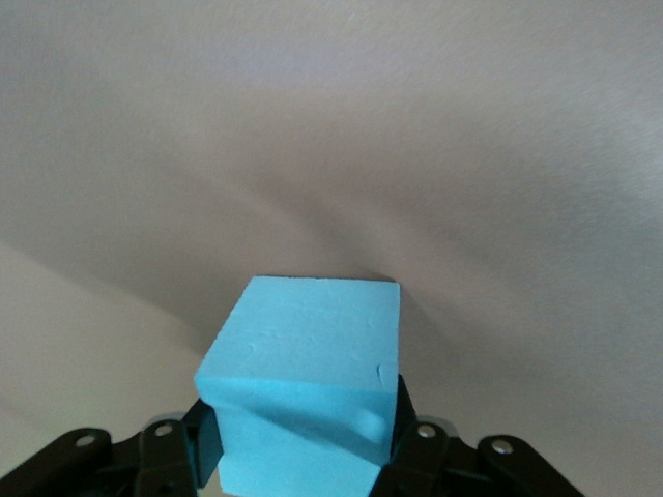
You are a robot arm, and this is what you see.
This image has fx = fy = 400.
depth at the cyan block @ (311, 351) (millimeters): 130
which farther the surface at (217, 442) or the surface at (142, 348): surface at (142, 348)
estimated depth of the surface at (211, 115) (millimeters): 142
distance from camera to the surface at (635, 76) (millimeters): 118
